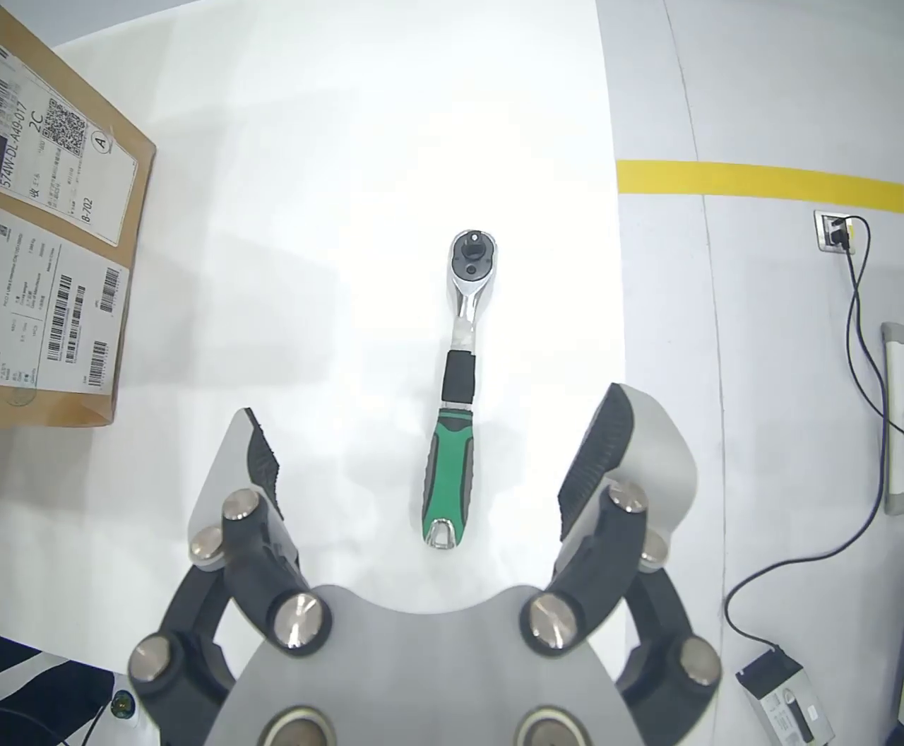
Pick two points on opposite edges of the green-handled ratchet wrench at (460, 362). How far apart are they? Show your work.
Actual span ≈ 20.2 cm
Opposite edges: (440, 548), (476, 230)
Span in pixels = √((476 - 440)² + (548 - 230)²) = 320 px
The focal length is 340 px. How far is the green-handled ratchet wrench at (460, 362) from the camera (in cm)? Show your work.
Distance from the camera = focal length · actual span / span in pixels = 340 · 20.2 / 320 = 21.5 cm
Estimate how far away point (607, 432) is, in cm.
8.7
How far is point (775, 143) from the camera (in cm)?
81.4
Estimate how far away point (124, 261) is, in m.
0.256
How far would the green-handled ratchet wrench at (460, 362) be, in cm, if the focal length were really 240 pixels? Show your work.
Distance from the camera = focal length · actual span / span in pixels = 240 · 20.2 / 320 = 15.2 cm
